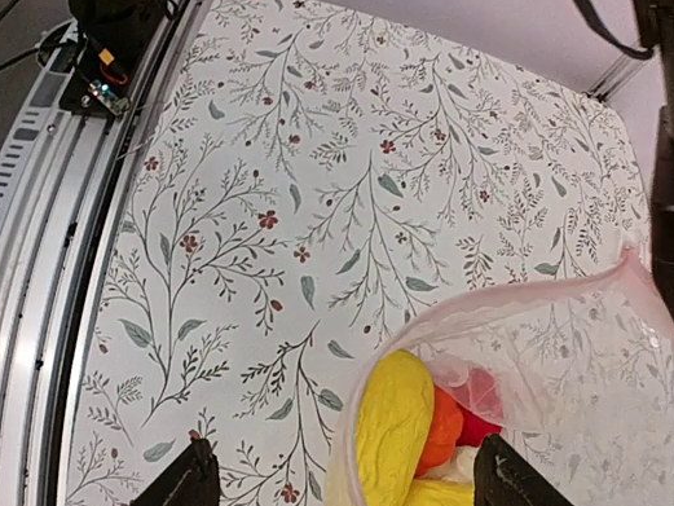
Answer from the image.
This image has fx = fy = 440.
The scene depth at pixel (379, 435) is 235 mm.
The Euclidean distance from pixel (283, 176) to pixel (540, 456) measures 391 mm.
Looking through the camera, pixel (620, 502) is about 391 mm away.
The direct distance between pixel (39, 216) and pixel (379, 435) works out to 351 mm.
When pixel (283, 176) and pixel (60, 313) are compared by camera distance, the farther is pixel (283, 176).
Pixel (540, 456) is at a depth of 391 mm.
